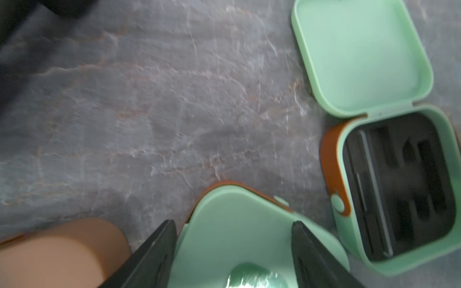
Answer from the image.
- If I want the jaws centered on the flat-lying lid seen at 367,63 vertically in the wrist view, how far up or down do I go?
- Around 0.081 m up, I think.
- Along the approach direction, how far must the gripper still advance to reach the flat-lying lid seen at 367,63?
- 0.094 m along the approach axis.
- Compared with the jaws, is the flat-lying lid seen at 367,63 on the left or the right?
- Looks like right.
